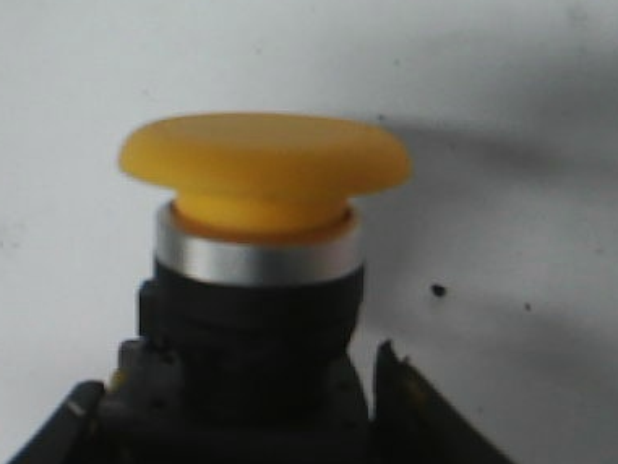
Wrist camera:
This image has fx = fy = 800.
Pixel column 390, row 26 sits 15.8 centimeters from the camera.
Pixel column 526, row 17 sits 15.3 centimeters from the camera.
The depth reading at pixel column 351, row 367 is 11.1 centimeters.
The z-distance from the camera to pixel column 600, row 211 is 15.5 centimeters.
